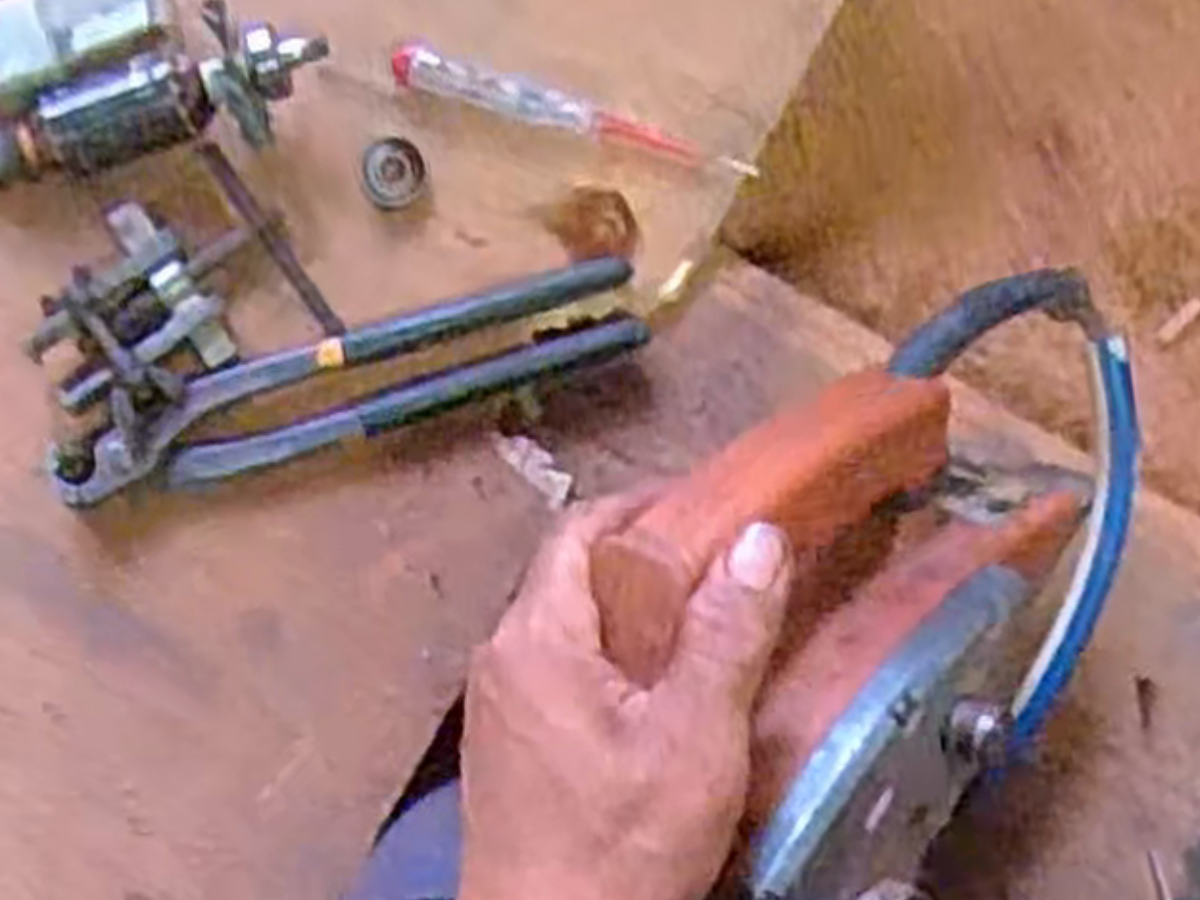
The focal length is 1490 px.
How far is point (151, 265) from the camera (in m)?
0.517
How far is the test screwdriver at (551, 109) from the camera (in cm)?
54.3
